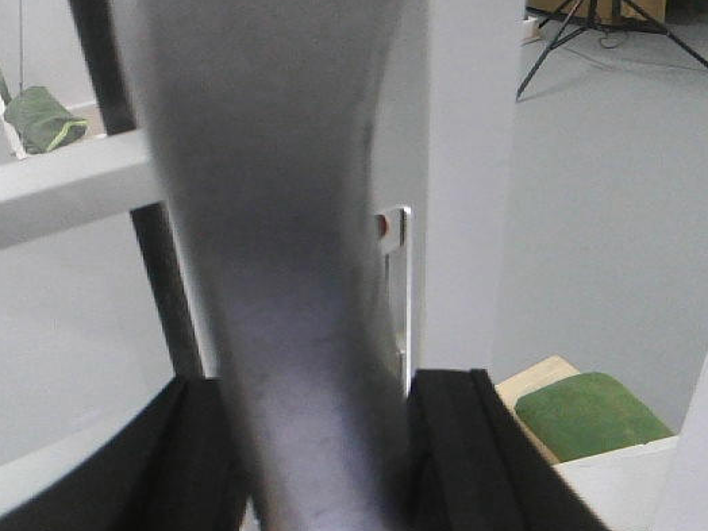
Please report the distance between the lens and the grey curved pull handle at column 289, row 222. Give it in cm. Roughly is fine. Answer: 7 cm.
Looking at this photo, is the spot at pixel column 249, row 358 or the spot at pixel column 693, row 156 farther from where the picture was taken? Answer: The spot at pixel column 693, row 156.
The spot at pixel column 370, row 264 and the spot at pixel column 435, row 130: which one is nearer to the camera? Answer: The spot at pixel column 370, row 264.
